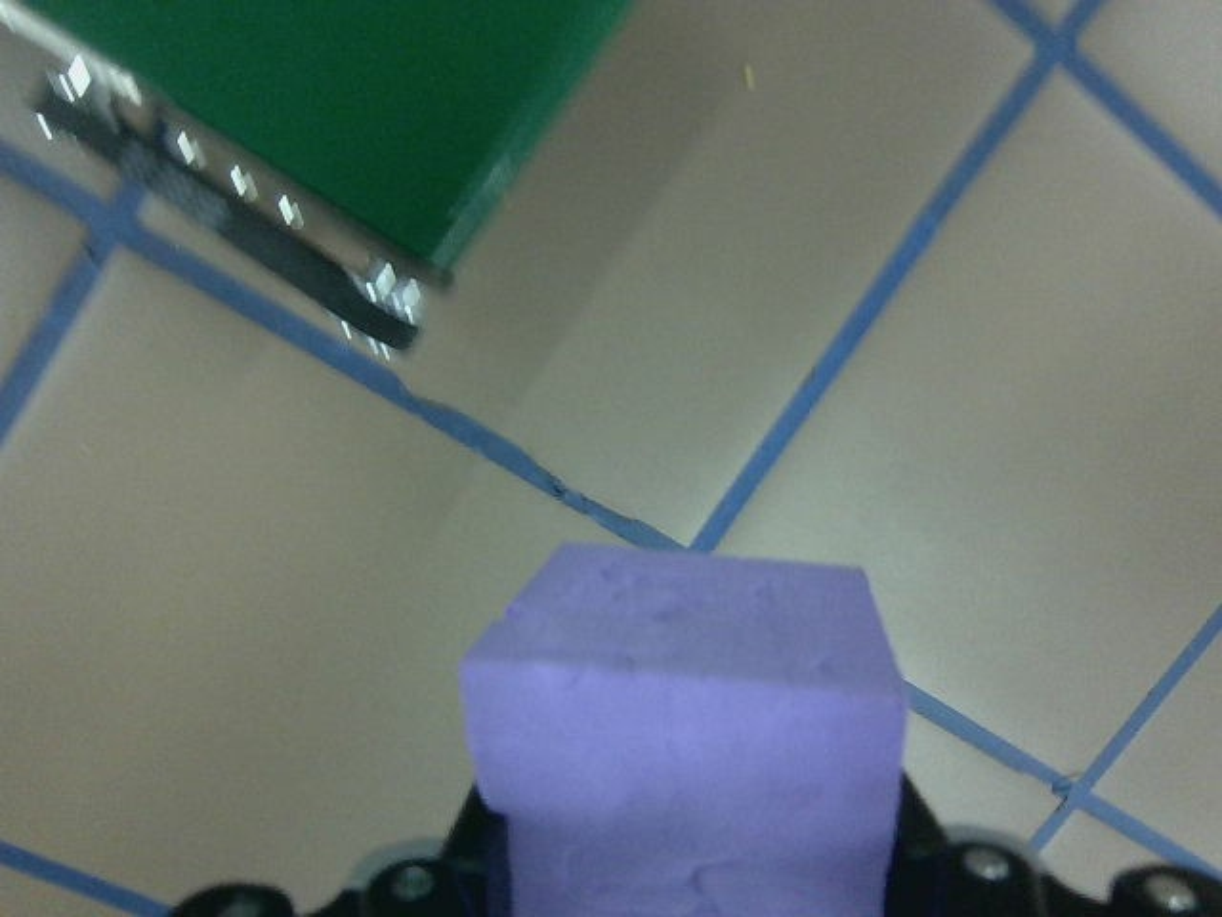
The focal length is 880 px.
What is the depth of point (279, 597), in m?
0.33
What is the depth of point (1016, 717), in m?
0.41
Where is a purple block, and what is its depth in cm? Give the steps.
Location: (688, 726)
Opposite edges: (466, 730), (905, 730)
Apparent span = 905 − 466 = 439 px
Physical span ≈ 5.8 cm
Distance = focal length × physical span ÷ apparent span = 880 × 5.8 ÷ 439 = 11.6 cm
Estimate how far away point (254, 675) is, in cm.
34.0
